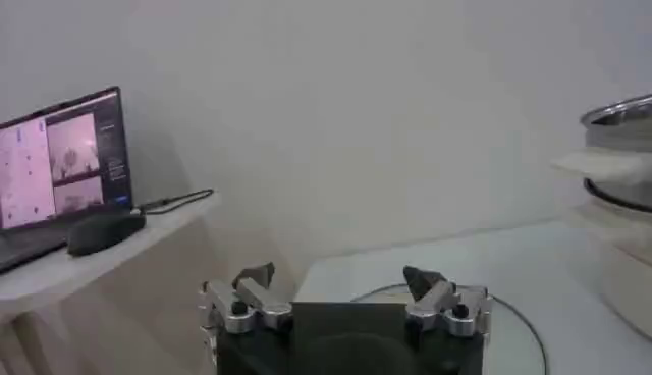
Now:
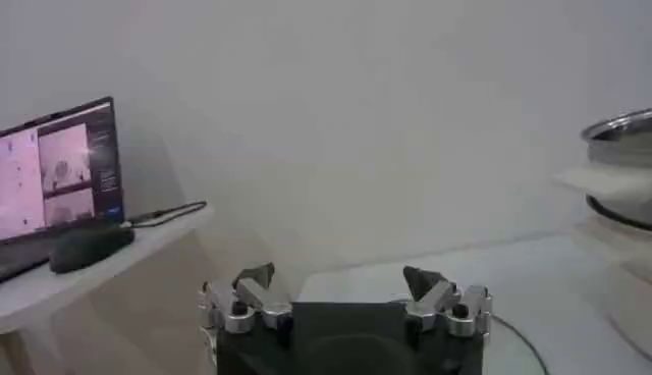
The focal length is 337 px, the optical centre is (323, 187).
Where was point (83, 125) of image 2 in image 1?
[90, 115]
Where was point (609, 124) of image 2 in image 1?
[607, 110]
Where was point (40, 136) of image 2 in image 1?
[48, 125]
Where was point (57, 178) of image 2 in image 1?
[66, 167]
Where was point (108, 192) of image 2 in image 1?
[116, 180]
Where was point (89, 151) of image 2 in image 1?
[97, 140]
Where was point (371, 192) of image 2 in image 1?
[374, 179]
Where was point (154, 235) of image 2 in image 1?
[163, 222]
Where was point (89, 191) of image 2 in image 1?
[97, 179]
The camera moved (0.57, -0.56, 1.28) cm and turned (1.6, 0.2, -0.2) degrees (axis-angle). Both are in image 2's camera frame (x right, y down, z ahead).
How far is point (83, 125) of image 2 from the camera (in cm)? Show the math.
In image 1: (90, 115)
Lens distortion: small
With the camera's turn undone = (90, 115) rotated by (-1.6, -0.2, 0.2) degrees = (90, 124)
Shift in x = 90 - 83 = 7 px, too small to triangulate
Estimated depth ≈ 66.3 cm
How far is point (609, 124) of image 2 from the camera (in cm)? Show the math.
In image 1: (607, 110)
Lens distortion: small
With the camera's turn undone = (607, 110) rotated by (-1.6, -0.2, 0.2) degrees = (604, 121)
Shift in x = 604 - 609 = -5 px, too small to triangulate
Estimated depth ≈ 38.0 cm
